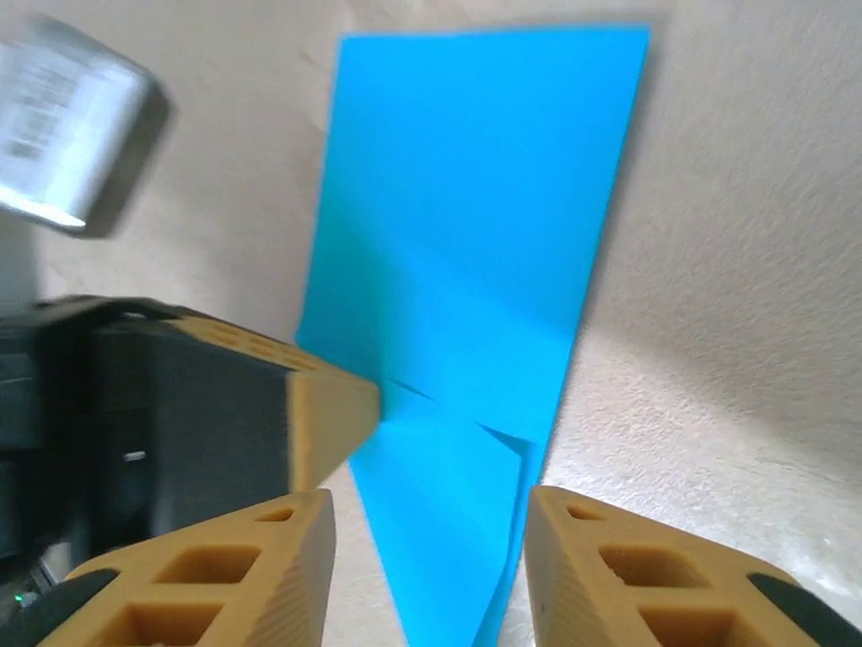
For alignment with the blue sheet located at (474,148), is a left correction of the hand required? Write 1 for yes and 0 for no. 0
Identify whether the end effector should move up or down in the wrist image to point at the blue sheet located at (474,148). up
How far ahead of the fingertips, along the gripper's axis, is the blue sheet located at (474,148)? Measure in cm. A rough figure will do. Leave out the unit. 8
